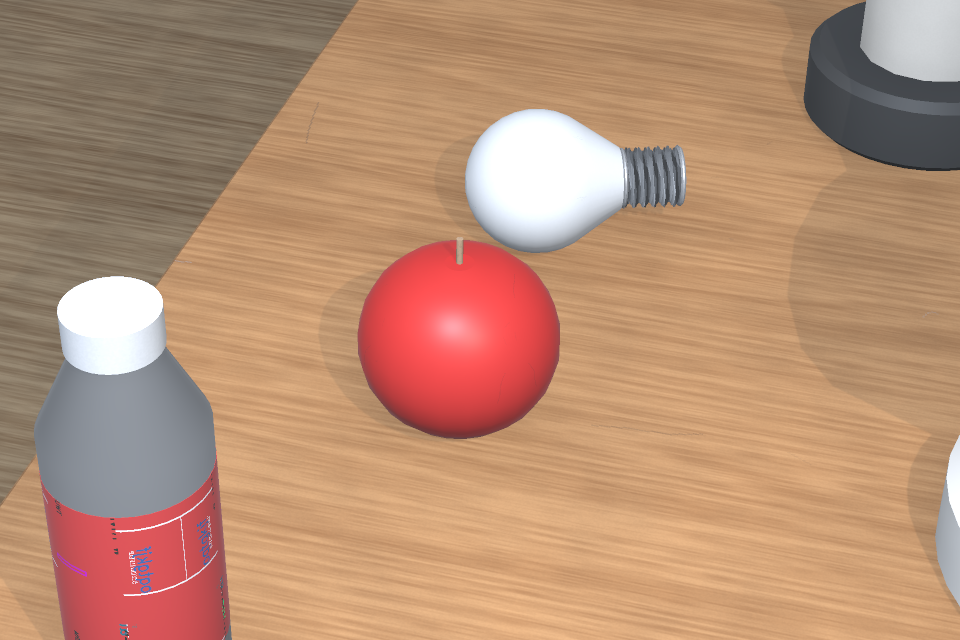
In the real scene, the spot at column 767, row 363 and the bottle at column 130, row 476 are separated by 299 mm, point to point.
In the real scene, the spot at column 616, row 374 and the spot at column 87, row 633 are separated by 248 mm, point to point.
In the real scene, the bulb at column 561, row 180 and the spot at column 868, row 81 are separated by 171 mm, point to point.
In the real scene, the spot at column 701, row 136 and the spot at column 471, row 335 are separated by 258 mm, point to point.
